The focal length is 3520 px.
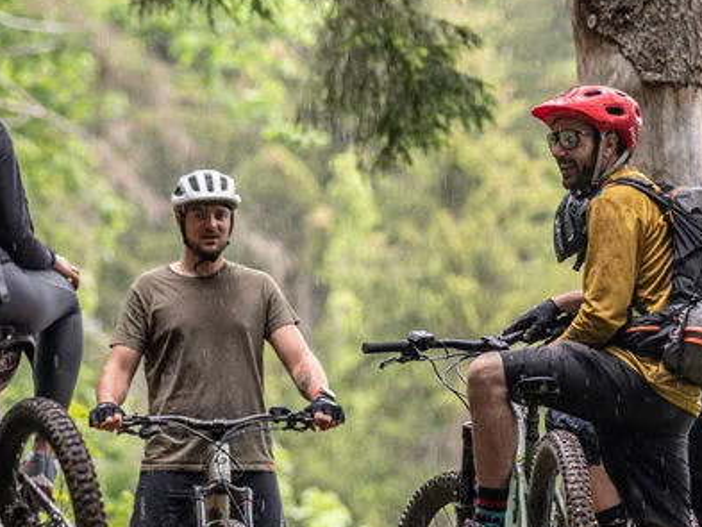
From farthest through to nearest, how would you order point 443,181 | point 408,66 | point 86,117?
point 443,181
point 86,117
point 408,66

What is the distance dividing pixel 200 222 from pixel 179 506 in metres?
1.20

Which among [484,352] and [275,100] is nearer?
[484,352]

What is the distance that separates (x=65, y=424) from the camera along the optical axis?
11.6 m

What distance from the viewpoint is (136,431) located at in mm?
13590

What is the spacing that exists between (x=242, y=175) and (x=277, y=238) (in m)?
1.76

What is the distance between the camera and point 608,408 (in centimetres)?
1285

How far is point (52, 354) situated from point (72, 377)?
11 centimetres

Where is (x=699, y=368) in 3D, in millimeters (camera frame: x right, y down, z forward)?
(1238, 375, 12500)

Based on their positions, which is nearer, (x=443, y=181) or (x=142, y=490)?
(x=142, y=490)

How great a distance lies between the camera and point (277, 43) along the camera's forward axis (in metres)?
66.1

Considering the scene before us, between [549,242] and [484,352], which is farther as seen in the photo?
[549,242]

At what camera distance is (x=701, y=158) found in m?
16.5

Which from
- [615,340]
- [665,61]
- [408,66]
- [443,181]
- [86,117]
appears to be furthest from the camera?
[443,181]

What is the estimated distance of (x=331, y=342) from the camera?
217ft

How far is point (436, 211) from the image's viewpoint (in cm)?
6661

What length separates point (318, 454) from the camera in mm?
62947

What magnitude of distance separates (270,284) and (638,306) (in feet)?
7.50

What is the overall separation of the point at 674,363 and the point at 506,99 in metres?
57.6

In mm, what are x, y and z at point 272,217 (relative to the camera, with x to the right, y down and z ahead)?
(-1539, -909, 68966)

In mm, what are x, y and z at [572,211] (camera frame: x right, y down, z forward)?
(891, -208, 14146)

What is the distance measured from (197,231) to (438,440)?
49.7 m

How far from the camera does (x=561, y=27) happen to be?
76.1 meters
